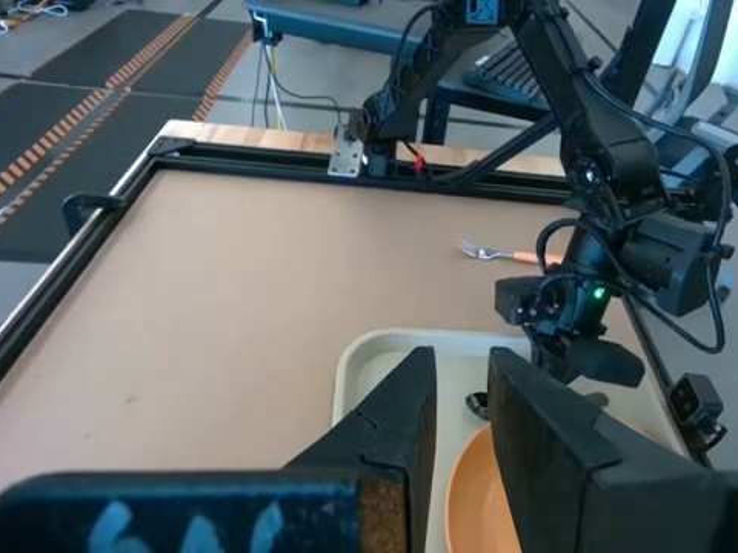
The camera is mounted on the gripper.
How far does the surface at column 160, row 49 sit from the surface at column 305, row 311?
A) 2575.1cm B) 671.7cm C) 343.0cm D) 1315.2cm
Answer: C
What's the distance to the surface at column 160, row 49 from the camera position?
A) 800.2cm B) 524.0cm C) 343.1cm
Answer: C
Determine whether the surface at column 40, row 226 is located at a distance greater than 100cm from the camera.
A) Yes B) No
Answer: A
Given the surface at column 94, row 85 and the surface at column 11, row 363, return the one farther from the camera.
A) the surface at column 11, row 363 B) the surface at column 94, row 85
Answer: B
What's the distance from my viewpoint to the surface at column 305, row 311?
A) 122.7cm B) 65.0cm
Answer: B
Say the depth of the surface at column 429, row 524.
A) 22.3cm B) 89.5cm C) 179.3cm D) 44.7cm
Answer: D
